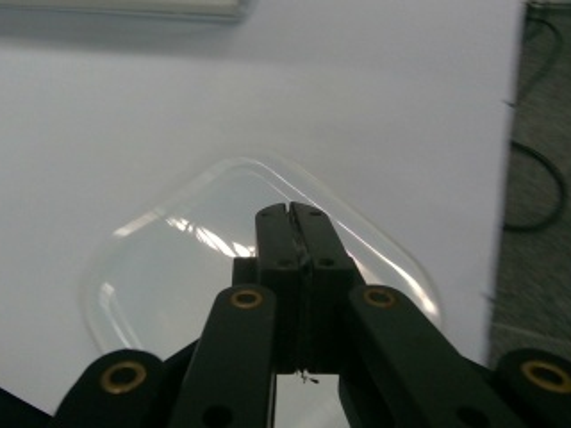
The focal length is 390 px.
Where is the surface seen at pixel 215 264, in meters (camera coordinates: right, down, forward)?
(-0.043, 0.031, 0.232)

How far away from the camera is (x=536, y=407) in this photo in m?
0.053

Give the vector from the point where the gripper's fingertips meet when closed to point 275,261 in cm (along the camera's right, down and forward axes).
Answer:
(-0.2, 0.4, -3.1)

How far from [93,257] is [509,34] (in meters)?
0.319

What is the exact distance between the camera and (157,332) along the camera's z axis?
0.720 feet

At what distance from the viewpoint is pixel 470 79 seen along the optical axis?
26.5cm

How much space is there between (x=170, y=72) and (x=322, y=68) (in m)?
0.123

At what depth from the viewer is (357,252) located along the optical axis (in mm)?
224

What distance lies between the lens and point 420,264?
21.7cm

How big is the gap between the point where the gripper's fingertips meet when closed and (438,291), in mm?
130

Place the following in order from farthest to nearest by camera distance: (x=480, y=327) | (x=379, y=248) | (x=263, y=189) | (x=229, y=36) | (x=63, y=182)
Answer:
(x=229, y=36) > (x=63, y=182) > (x=263, y=189) > (x=379, y=248) > (x=480, y=327)

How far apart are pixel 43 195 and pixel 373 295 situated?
28.3 cm

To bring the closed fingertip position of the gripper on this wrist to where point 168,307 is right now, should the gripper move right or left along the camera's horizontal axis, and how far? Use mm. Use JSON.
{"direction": "left", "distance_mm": 69}

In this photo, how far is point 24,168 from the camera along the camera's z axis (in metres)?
0.290

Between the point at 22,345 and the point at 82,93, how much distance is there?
0.672ft

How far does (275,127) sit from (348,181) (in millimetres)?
66

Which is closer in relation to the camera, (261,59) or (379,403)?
(379,403)

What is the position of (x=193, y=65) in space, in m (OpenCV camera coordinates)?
(-0.075, -0.121, 0.310)

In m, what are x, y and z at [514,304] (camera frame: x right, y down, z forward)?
(0.517, 0.205, 0.919)

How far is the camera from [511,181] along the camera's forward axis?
1.052 metres

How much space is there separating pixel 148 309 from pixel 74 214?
0.097 m

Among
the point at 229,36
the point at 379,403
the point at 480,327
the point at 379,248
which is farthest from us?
the point at 229,36

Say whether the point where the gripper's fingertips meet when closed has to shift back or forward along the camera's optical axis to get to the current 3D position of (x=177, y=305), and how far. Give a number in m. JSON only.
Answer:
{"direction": "forward", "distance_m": 0.112}

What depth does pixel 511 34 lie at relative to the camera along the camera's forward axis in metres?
0.276

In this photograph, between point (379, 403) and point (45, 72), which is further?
point (45, 72)

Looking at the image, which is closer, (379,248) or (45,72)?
(379,248)

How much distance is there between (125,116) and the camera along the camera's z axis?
11.70 inches
